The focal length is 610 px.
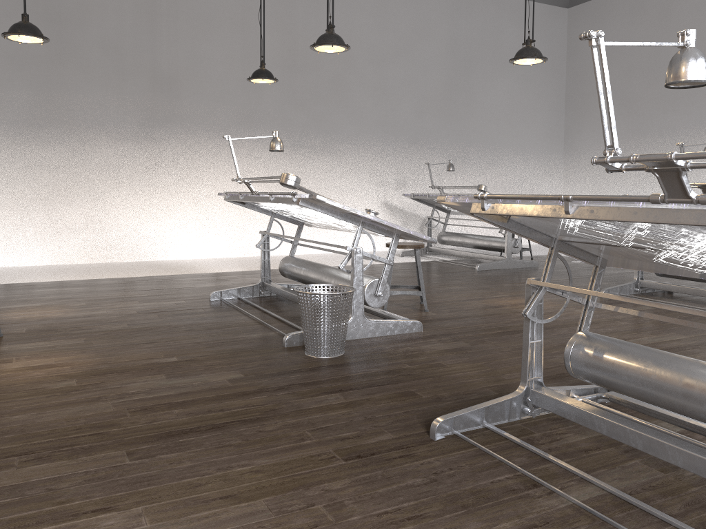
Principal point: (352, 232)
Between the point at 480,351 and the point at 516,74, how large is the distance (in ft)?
27.3

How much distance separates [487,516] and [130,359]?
2.25 metres

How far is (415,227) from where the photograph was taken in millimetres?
10025

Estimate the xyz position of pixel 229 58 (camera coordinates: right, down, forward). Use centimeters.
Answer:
(-170, -241, 844)

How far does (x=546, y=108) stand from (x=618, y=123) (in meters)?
1.33

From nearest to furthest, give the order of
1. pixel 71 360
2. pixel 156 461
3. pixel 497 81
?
1. pixel 156 461
2. pixel 71 360
3. pixel 497 81

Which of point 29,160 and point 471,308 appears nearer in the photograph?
point 471,308

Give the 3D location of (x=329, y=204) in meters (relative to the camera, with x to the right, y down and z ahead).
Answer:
(-0.13, -0.16, 3.57)

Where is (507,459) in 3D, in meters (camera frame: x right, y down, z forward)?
(0.53, 0.79, 2.12)

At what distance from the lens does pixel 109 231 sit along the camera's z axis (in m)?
7.85

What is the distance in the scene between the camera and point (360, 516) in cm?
174

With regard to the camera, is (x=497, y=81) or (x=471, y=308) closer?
(x=471, y=308)

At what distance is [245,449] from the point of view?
2.18 m

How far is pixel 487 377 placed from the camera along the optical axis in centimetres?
308

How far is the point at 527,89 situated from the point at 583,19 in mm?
1623

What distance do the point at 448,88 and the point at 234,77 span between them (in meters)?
3.65

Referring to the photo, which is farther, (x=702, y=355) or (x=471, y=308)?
(x=471, y=308)

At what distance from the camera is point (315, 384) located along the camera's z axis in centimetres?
293

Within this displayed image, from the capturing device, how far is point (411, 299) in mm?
5272

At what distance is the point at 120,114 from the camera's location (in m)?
7.83

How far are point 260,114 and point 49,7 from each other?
2.88 meters

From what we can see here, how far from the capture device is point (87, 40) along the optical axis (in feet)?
24.9

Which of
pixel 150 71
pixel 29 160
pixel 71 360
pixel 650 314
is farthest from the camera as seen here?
pixel 150 71
